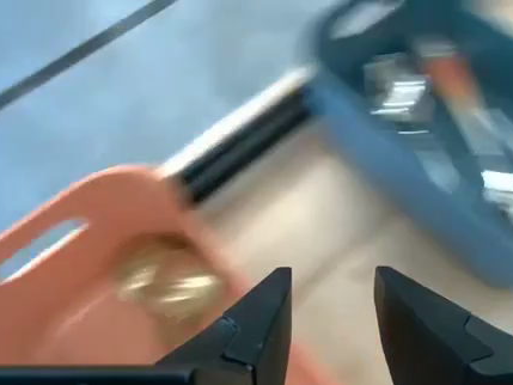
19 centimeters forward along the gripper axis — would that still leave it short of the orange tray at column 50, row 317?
No
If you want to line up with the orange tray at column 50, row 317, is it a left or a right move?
I'd say left.
